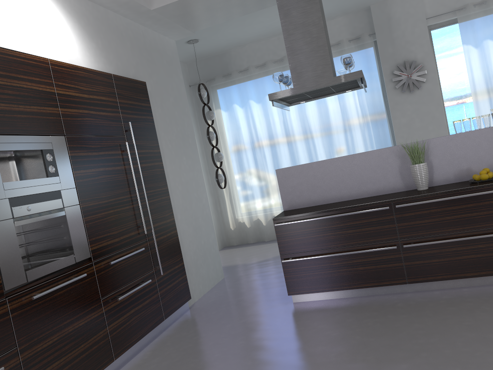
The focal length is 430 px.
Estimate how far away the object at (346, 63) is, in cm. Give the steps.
Edge pixels: (349, 53), (349, 72)
True size: about 19.1 cm
Size in pixels = 72 - 53 = 19 px
Depth = focal length * true size / size in pixels = 430 * 19.1 / 19 = 432.3 cm
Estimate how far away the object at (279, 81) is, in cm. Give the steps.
Edge pixels: (281, 72), (280, 90)
True size: about 20.1 cm
Size in pixels = sqrt((281 - 280)^2 + (90 - 72)^2) = 18 px
Depth = focal length * true size / size in pixels = 430 * 20.1 / 18 = 480.2 cm
